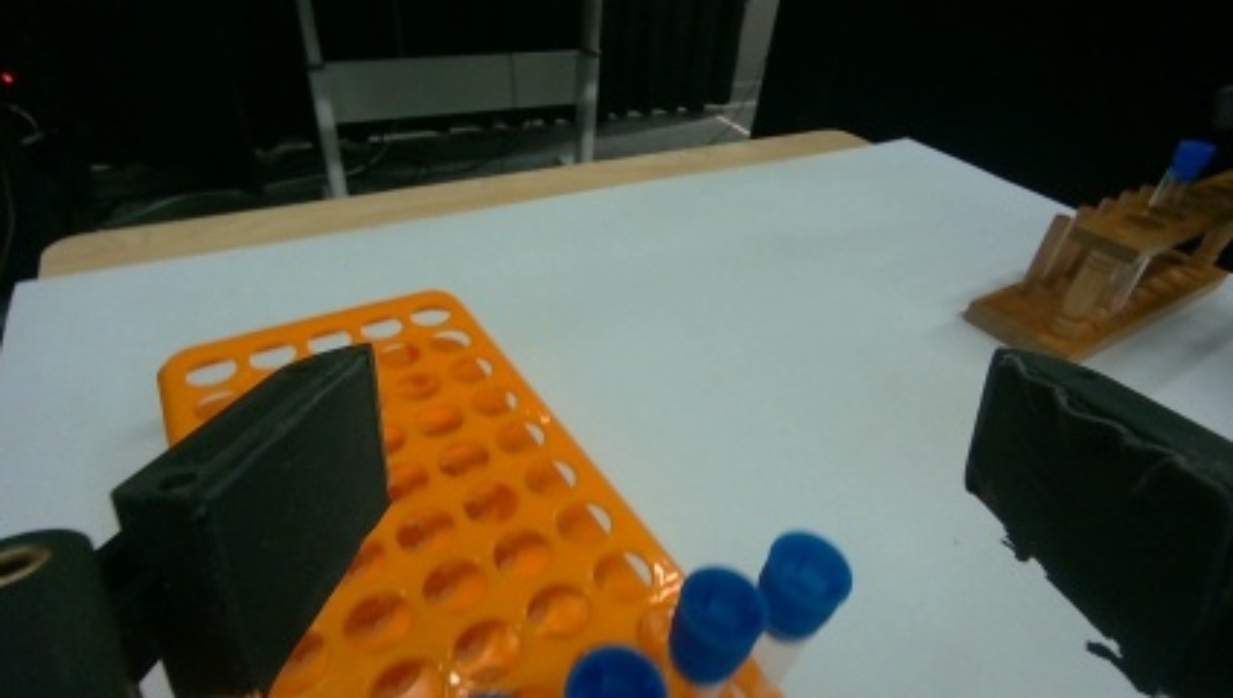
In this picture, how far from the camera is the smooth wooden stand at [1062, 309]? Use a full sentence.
The smooth wooden stand at [1062, 309] sits 0.386 m from the camera.

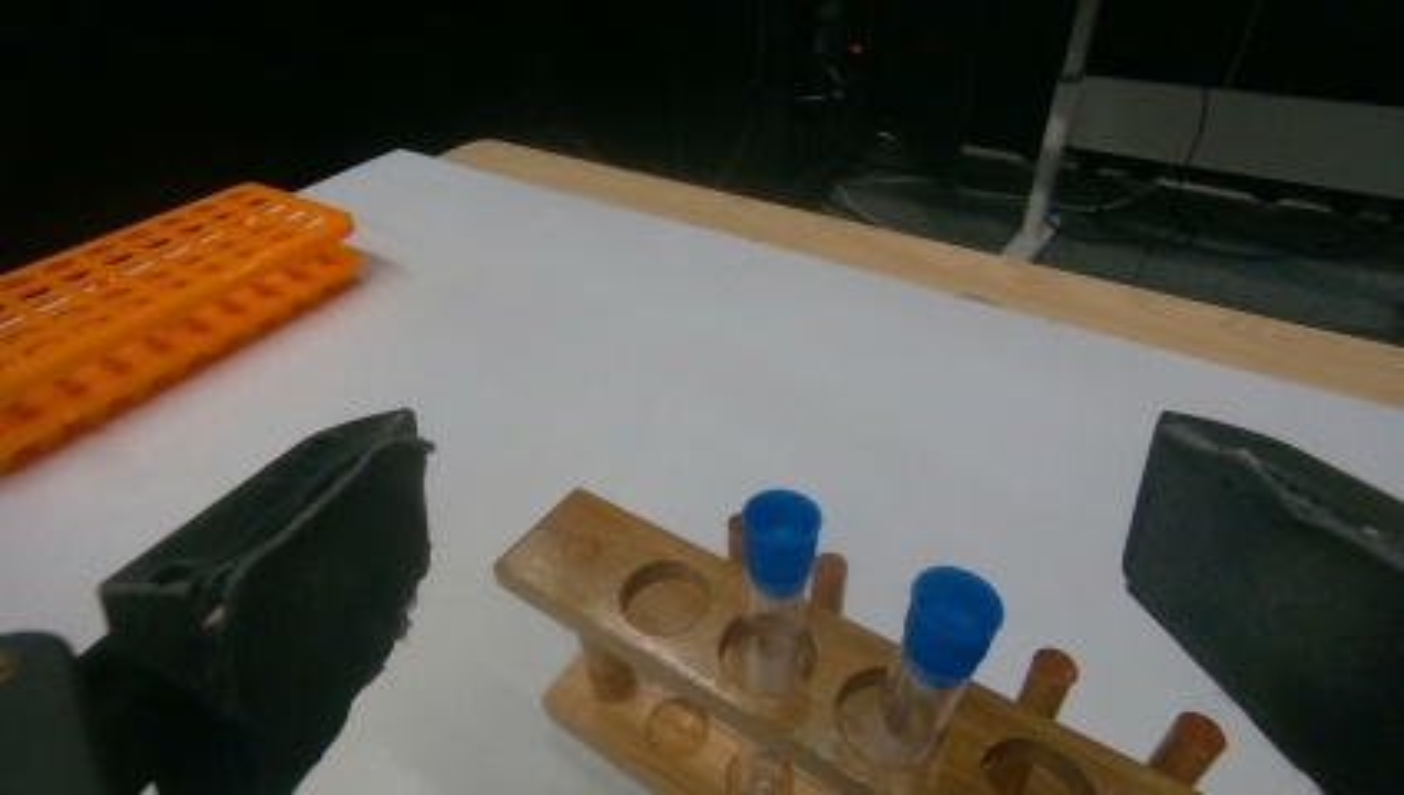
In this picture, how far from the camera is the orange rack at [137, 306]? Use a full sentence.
The orange rack at [137, 306] sits 0.390 m from the camera.

